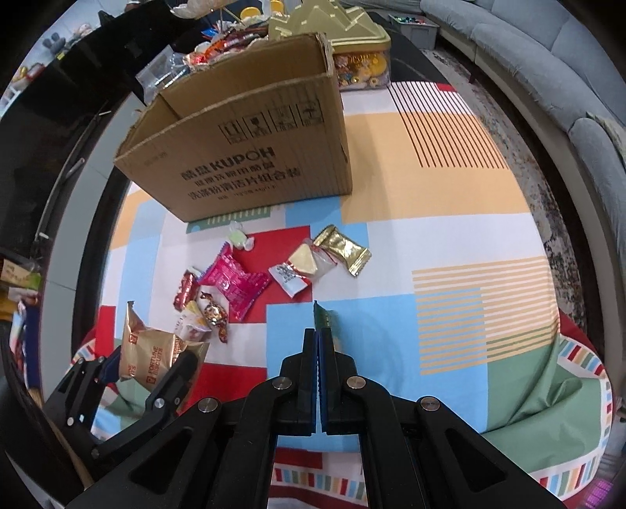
Now find how far the desk at (430, 196) is from the spot at (310, 247).
approximately 15.1 cm
Quick sanity check: the spot at (270, 144) more than 30 cm out from the camera? True or false?
false
Estimate the distance that separates the spot at (425, 132) and the spot at (273, 413).
approximately 35.8 cm
Along the viewing direction, how far away is the desk at (430, 196)?
approximately 24.6 cm
Find the distance between the spot at (310, 247) and the camera.
approximately 24.7 cm
Which one's further back, the spot at (425, 132) or the spot at (512, 217)?
the spot at (425, 132)
